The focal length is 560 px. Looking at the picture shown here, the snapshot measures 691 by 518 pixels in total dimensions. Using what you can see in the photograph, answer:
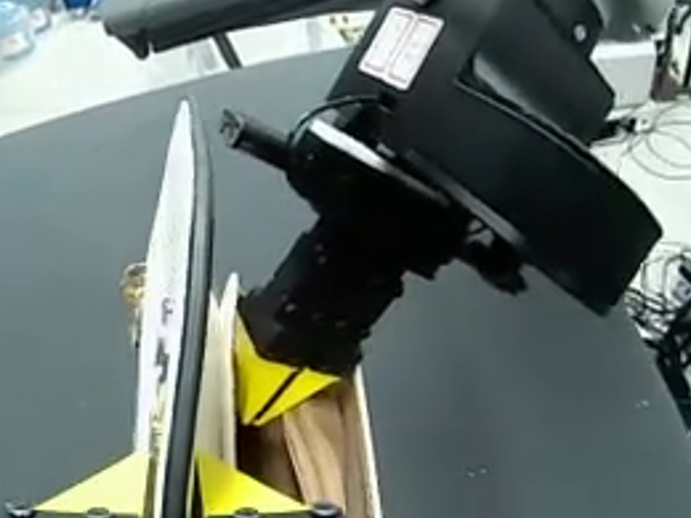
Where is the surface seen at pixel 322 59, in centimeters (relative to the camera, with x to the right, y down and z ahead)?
(-1.9, -25.3, 69.2)

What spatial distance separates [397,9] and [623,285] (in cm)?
10.8

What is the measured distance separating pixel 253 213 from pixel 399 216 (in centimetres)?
32.4

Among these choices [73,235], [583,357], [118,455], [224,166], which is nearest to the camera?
[118,455]

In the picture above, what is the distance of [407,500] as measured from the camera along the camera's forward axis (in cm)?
30.5

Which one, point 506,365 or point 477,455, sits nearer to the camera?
point 477,455

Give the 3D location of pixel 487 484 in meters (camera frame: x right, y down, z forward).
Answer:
(0.091, 0.129, 0.308)

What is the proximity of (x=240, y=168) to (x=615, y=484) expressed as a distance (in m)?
0.427

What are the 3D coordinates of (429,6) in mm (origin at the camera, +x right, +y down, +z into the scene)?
(30, -76, 161)

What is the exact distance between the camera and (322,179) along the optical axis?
6.34 inches

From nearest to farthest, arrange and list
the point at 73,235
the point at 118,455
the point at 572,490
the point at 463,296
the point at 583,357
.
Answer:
1. the point at 572,490
2. the point at 118,455
3. the point at 583,357
4. the point at 463,296
5. the point at 73,235

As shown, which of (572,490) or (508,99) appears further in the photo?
(572,490)

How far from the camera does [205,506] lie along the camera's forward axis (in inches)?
3.52

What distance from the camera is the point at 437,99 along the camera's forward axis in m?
0.148

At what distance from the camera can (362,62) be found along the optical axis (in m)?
0.178

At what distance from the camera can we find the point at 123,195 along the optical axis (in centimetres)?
52.5

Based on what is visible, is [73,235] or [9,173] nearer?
[73,235]

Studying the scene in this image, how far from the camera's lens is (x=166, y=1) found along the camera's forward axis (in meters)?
0.952

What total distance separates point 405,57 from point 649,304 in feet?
4.676

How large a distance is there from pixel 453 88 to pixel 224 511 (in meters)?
0.116

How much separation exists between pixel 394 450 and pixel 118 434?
0.591ft

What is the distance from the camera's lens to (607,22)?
160mm

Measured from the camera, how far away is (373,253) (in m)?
0.192
